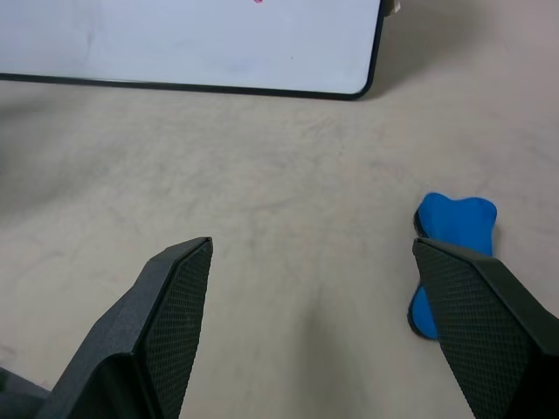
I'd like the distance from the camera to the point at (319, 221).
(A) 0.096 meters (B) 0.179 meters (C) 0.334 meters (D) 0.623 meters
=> B
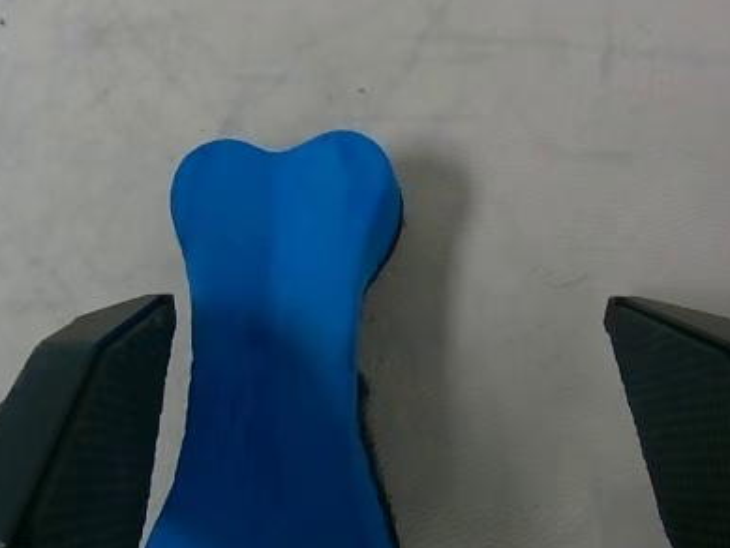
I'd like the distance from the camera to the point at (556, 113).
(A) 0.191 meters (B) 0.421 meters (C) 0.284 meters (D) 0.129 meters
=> D
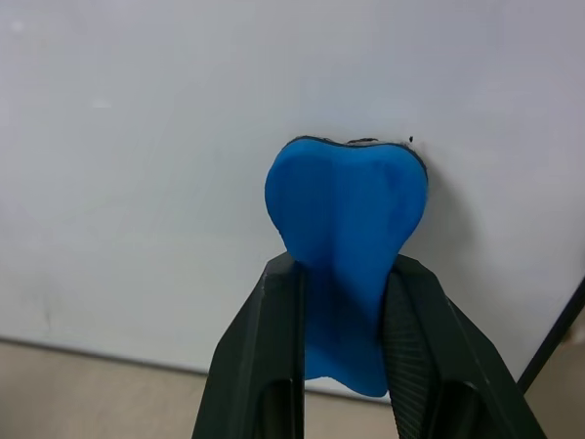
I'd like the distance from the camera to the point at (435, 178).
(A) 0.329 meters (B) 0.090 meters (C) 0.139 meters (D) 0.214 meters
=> B
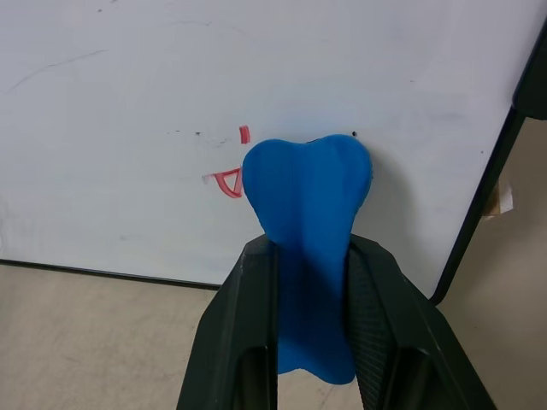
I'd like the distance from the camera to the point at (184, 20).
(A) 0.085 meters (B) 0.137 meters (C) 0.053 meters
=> A
